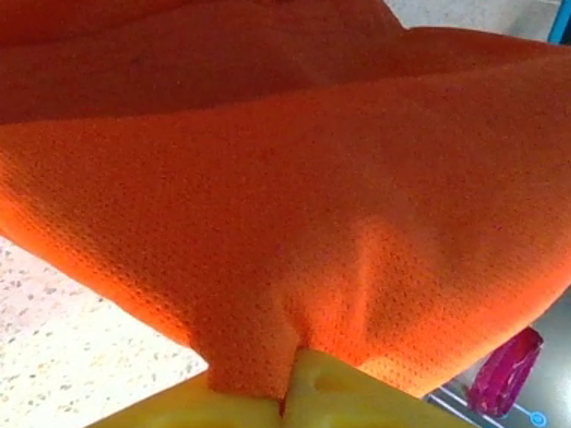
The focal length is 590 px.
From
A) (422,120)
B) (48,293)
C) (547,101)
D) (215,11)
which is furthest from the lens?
(48,293)

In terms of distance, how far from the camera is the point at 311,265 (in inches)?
3.70

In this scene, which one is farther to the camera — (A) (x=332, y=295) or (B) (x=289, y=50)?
(B) (x=289, y=50)

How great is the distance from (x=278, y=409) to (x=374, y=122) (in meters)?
0.074

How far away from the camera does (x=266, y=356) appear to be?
0.081 metres

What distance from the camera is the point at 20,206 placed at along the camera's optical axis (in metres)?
0.102

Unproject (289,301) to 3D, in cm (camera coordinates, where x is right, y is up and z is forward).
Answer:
(0.1, -1.3, 8.9)

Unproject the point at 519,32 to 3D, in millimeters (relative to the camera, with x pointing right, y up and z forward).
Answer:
(199, 155, 490)

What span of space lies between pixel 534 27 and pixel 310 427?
532 mm

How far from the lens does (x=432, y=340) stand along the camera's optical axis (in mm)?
112

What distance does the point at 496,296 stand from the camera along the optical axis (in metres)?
0.123

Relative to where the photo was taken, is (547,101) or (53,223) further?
(547,101)

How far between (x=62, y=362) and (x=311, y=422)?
8.48 inches

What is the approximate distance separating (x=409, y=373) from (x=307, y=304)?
3.1cm

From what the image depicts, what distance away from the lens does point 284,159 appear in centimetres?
10.6

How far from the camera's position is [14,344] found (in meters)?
0.232

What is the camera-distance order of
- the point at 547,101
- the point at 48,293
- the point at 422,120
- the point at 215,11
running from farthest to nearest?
1. the point at 48,293
2. the point at 215,11
3. the point at 547,101
4. the point at 422,120

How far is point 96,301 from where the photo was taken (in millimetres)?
256

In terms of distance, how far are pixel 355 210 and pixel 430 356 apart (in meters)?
0.032

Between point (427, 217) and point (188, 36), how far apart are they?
0.106 meters

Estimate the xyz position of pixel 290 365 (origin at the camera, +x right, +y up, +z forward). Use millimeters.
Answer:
(1, -21, 85)

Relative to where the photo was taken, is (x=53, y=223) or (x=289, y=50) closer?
(x=53, y=223)

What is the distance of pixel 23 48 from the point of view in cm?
16.3
